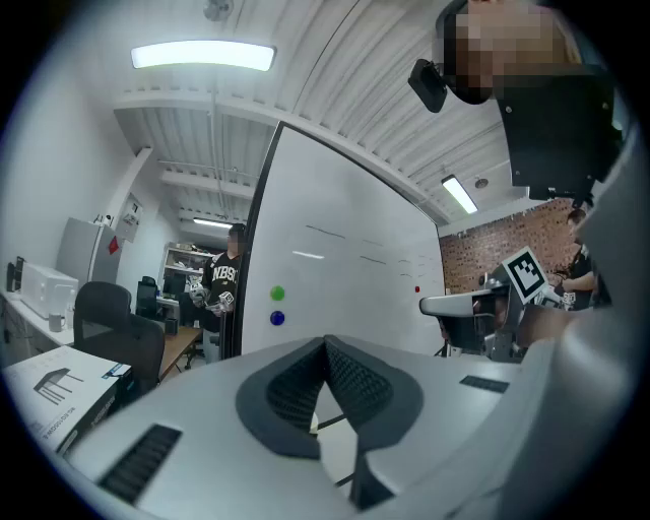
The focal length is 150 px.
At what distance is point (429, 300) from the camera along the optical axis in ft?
0.598

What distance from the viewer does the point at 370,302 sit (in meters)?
0.474

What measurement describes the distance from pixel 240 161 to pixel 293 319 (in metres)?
2.708

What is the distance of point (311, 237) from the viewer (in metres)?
0.398

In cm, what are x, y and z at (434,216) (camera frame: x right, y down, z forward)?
(257.1, -99.2, 310.9)

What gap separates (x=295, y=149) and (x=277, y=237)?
1.018 feet

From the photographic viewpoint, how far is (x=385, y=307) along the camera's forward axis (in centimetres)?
51.3

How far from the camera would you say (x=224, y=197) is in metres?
2.822

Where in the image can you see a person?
[223, 286]

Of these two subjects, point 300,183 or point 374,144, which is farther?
point 374,144

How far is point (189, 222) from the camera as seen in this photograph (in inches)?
133.39

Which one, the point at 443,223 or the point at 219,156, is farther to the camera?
the point at 443,223

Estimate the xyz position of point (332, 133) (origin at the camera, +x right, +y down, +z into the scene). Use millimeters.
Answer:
(90, -1512, 1545)

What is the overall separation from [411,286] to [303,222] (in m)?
0.573

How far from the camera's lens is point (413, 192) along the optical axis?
7.552ft

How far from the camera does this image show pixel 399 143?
1673 millimetres

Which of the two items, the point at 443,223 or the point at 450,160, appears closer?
the point at 450,160

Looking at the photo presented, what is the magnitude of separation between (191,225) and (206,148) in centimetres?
270.5
